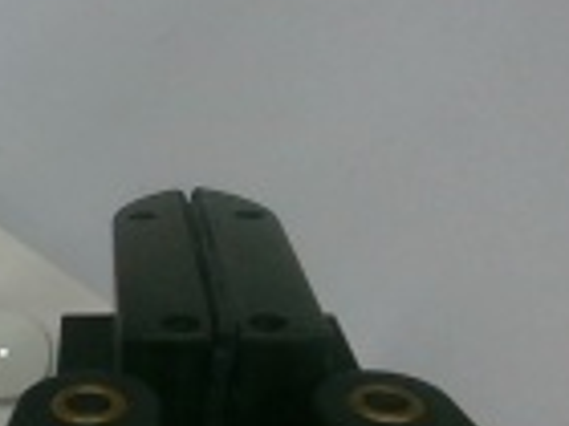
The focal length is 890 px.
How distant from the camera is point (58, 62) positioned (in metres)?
0.189

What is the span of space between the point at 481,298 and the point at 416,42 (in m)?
0.059

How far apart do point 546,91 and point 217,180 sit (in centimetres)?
7.5

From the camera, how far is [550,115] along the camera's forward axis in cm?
20.4

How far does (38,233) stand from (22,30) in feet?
0.157

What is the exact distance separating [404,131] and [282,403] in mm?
122

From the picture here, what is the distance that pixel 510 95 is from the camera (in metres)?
0.205

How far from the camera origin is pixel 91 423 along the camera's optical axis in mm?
69

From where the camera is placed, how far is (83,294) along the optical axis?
139 millimetres

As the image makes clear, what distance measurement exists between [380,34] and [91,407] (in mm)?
149

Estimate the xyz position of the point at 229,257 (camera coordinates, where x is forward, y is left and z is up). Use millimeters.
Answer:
(95, 6, -5)

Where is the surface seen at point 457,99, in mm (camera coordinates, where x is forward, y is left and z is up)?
(202, -36, 24)

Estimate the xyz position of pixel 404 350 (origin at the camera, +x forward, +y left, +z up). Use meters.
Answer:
(0.177, -0.023, -0.027)

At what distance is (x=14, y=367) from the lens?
13.2cm

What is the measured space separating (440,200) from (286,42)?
4.8 cm

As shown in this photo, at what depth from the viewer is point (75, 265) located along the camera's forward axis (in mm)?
171

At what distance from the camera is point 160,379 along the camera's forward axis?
0.079m

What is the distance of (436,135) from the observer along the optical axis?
0.198 m
